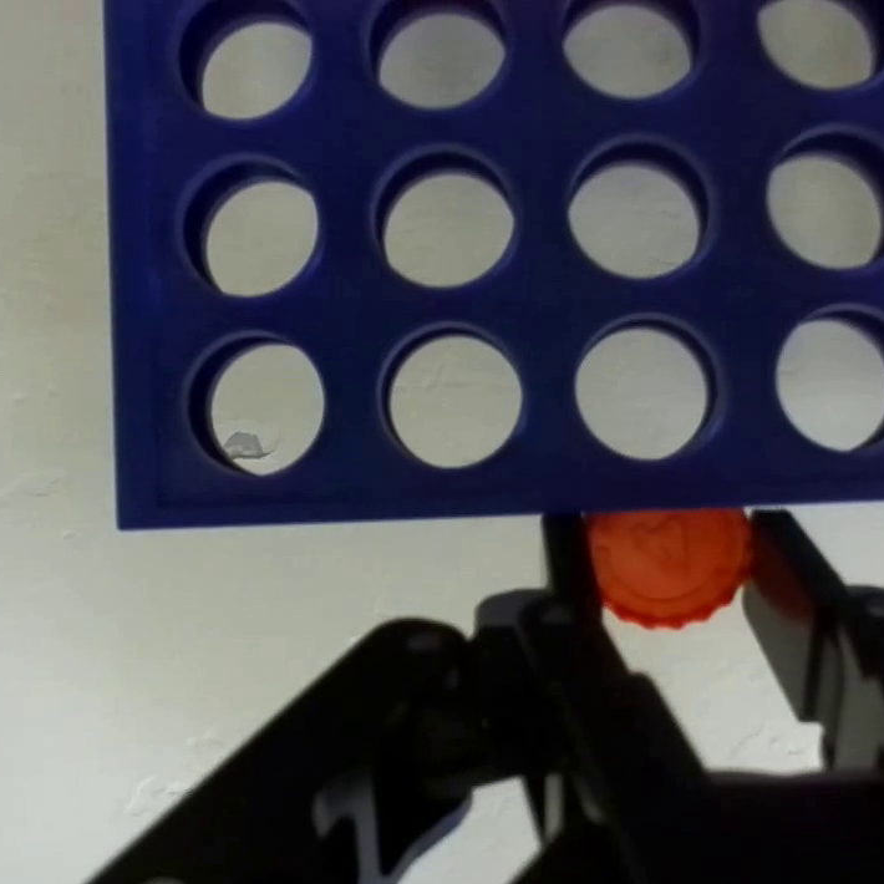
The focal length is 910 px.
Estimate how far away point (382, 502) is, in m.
0.15
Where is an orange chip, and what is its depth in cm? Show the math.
Position in the image: (670, 574)
Opposite edges: (667, 512), (672, 626)
Span in pixels = sqrt((672 - 667)^2 + (626 - 512)^2) = 114 px
True span: about 2.0 cm
Distance = focal length * true span / span in pixels = 910 * 2.0 / 114 = 16.0 cm
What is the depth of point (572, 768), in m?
0.09
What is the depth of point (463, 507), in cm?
15.5
